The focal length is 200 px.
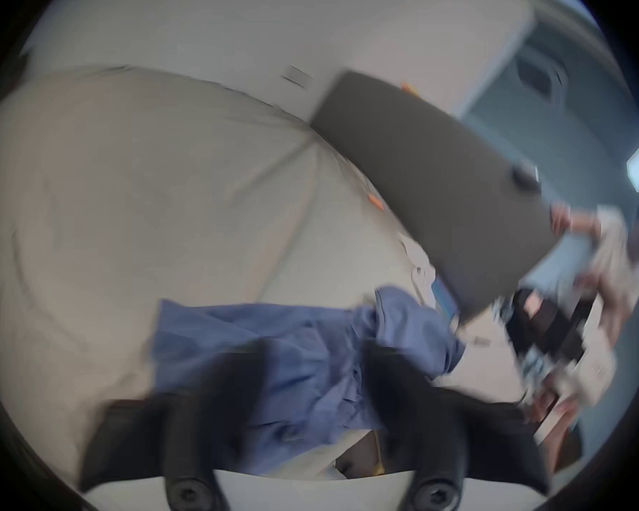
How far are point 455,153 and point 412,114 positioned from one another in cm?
28.9

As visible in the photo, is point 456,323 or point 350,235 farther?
point 456,323

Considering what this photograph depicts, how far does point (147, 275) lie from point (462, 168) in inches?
34.98

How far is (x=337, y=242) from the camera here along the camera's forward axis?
16.34 inches

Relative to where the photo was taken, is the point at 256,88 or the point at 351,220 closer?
the point at 351,220

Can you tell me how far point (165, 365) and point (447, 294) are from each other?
78.7 centimetres

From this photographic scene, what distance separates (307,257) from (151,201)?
24.8 cm

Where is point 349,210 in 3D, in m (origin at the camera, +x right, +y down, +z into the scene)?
(0.087, -0.128, 0.569)

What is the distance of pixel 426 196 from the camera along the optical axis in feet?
2.304

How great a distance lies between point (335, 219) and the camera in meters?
0.479

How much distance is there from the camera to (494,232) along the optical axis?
0.517m

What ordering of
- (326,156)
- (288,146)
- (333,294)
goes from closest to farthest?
(333,294) → (288,146) → (326,156)

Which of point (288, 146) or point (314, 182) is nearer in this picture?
point (314, 182)

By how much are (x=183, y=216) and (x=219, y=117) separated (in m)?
0.472

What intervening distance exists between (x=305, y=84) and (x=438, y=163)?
1.005m

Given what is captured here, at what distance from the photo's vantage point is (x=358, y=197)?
71.1 centimetres

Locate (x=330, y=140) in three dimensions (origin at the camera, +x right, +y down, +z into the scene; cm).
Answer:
(7.1, -69.1, 109.7)

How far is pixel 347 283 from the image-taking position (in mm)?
352

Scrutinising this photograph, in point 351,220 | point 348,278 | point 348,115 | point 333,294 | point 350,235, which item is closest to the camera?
point 333,294

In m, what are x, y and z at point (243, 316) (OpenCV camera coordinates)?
(-0.074, 0.060, 0.185)

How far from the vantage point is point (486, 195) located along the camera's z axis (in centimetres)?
52.8

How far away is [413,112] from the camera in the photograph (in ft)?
2.308

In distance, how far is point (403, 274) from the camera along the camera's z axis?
53.3cm
